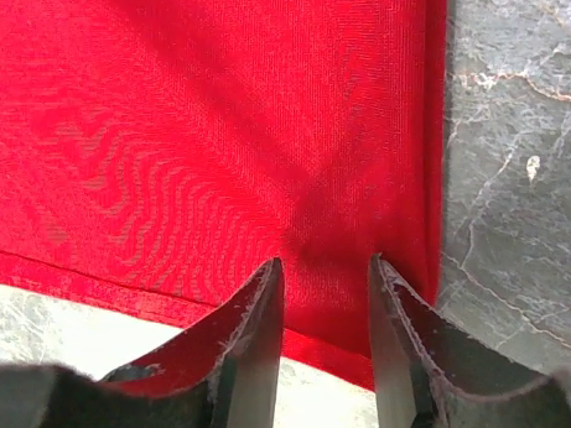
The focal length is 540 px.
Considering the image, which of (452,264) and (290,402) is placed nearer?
(452,264)

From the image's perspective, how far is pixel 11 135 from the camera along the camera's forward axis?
0.648ft

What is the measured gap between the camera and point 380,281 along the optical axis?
12.8 cm

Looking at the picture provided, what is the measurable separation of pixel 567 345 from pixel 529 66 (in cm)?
7.4

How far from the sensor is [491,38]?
124 millimetres

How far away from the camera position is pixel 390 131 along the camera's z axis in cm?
13.8

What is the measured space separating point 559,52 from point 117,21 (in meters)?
0.123

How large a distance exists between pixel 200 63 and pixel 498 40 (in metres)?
0.081

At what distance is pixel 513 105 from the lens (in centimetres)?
12.6

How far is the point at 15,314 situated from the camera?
0.228 m

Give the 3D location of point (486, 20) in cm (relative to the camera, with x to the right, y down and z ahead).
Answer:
(4.8, -4.6, 12.3)

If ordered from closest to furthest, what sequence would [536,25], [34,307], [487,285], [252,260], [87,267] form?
[536,25] < [487,285] < [252,260] < [87,267] < [34,307]

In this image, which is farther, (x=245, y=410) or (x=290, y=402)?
(x=290, y=402)

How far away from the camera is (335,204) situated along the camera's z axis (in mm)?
149

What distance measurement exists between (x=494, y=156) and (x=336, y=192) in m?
0.043

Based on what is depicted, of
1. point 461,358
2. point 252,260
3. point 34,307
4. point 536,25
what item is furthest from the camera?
point 34,307

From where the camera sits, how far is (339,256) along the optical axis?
154mm

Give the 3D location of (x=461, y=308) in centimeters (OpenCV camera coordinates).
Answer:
(4.9, 2.6, 14.6)

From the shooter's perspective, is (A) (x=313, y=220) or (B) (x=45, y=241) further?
(B) (x=45, y=241)

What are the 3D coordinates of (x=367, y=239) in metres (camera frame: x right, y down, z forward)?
(0.023, 0.007, 0.149)

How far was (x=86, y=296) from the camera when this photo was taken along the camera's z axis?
7.88 inches

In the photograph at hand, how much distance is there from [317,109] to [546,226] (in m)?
0.067
